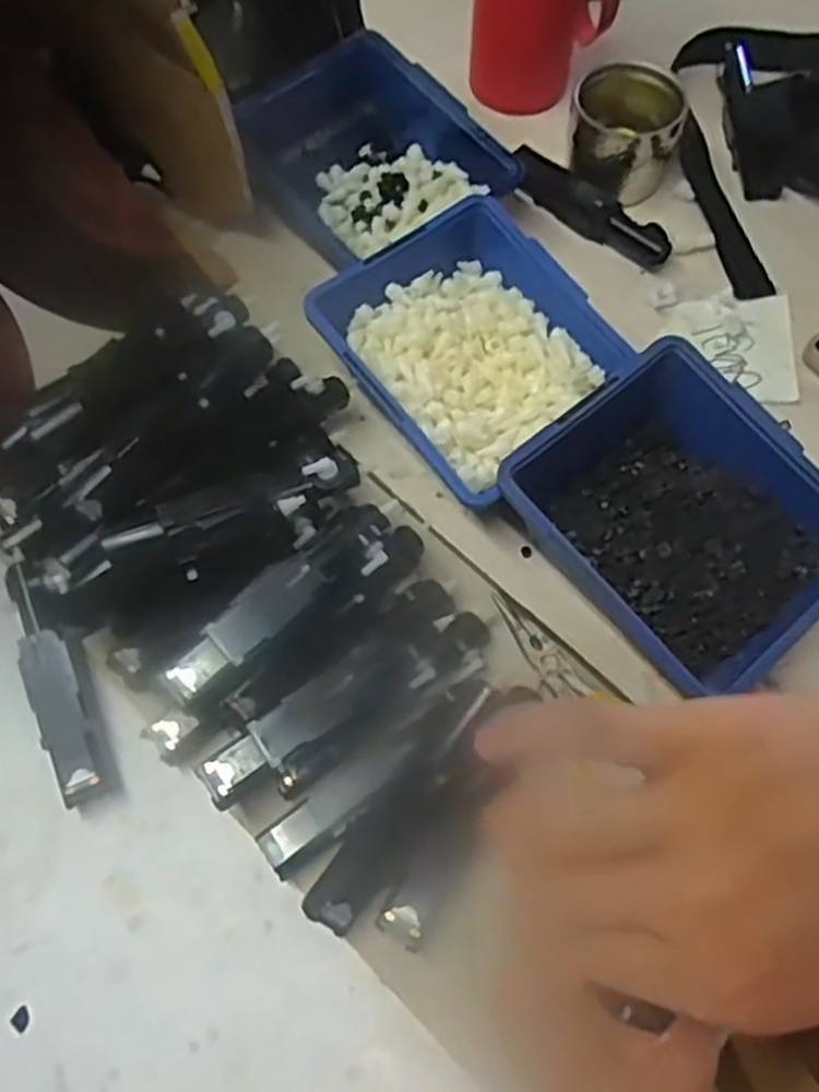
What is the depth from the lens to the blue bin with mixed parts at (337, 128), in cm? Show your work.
Opposite edges: (273, 211), (461, 103)
Actual size across the view ≈ 12.9 cm
Size in pixels = √((461 − 273)² + (211 − 103)²) = 217 px
Focal length ≈ 820 px
Distance from the camera = focal length × actual size ÷ size in pixels = 820 × 12.9 ÷ 217 = 48.7 cm
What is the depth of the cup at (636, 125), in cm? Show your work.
Opposite edges: (626, 61), (626, 207)
Actual size across the view ≈ 9.1 cm
Size in pixels = 207 − 61 = 146 px
Distance from the camera = focal length × actual size ÷ size in pixels = 820 × 9.1 ÷ 146 = 51.1 cm
